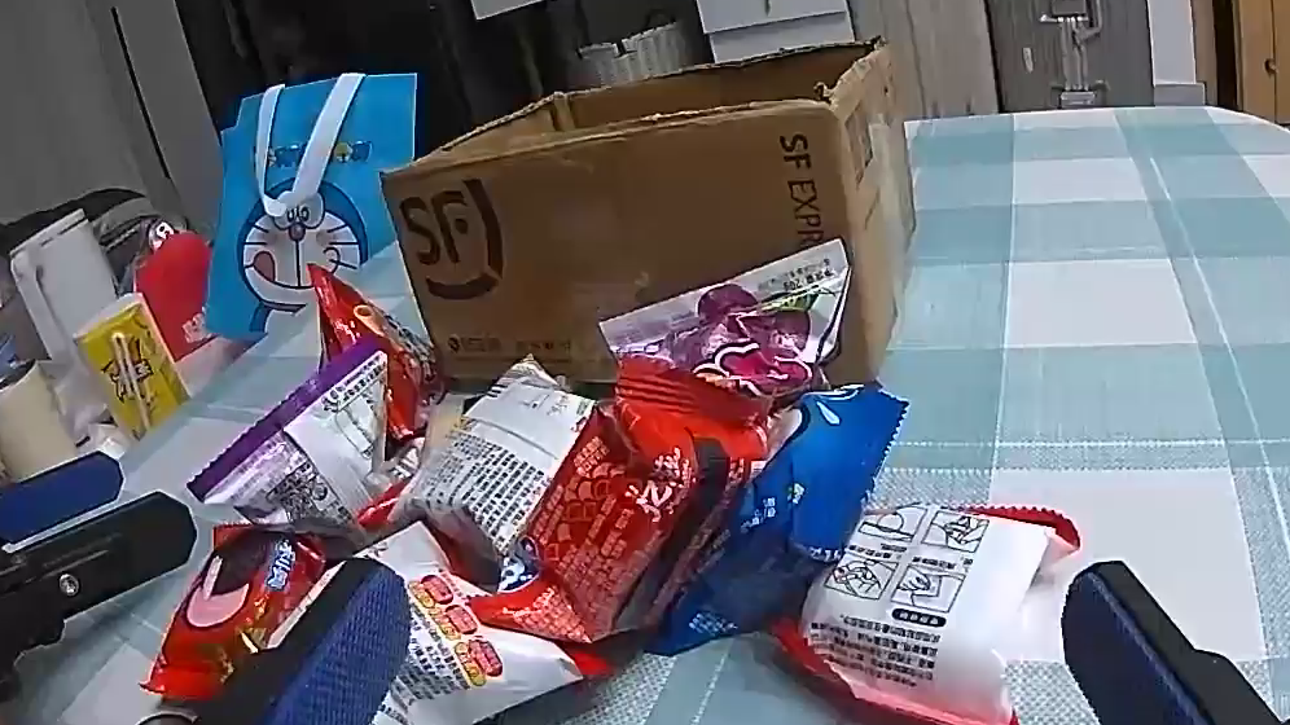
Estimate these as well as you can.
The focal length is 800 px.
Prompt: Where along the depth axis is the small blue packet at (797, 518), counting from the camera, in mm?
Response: 169 mm

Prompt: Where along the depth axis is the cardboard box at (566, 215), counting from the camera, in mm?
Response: 288 mm

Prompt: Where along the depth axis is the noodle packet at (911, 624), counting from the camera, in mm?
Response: 163 mm

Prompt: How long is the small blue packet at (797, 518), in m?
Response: 0.077 m

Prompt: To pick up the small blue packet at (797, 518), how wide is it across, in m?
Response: 0.025 m

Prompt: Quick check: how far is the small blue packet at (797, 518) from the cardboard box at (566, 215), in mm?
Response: 166 mm

